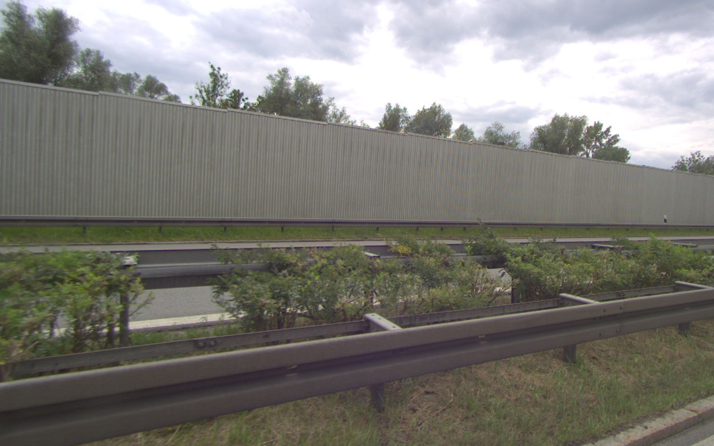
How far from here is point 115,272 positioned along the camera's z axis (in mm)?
2993

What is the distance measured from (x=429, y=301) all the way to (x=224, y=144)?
14.5 metres

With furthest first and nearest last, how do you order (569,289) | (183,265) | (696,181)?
(696,181) → (569,289) → (183,265)

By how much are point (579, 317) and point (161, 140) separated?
15138 mm

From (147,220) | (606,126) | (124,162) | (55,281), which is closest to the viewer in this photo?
(55,281)

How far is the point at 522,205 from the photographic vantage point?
24025mm

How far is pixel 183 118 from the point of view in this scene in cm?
1572

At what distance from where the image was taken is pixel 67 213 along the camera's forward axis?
1275 centimetres

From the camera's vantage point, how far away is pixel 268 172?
56.4 feet

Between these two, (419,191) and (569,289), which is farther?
(419,191)

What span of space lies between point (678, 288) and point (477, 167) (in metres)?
19.0

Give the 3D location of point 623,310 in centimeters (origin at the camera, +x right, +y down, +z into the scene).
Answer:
(232, 73, 370)

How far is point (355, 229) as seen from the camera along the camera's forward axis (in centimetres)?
1700

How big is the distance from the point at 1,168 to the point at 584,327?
16214 millimetres

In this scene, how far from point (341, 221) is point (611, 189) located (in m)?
20.8

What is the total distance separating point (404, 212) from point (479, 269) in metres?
16.6

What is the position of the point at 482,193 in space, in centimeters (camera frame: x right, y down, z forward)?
(662, -148, 2255)

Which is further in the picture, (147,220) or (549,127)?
(549,127)

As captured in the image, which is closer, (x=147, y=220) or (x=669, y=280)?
(x=669, y=280)

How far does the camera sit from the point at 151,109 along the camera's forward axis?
15.2 m

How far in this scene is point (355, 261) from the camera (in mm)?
3587

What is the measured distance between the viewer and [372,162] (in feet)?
63.4

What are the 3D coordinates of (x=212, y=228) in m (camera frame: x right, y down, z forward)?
(-4.79, 0.18, 14.78)
